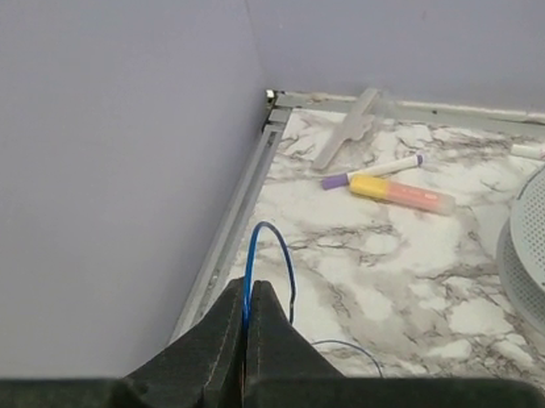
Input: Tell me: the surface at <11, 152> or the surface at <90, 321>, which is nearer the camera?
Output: the surface at <11, 152>
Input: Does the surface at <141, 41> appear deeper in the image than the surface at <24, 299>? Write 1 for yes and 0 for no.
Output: 1
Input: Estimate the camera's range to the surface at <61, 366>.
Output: 41.0 cm
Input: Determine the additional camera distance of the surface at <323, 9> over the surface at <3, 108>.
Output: 30.1 cm
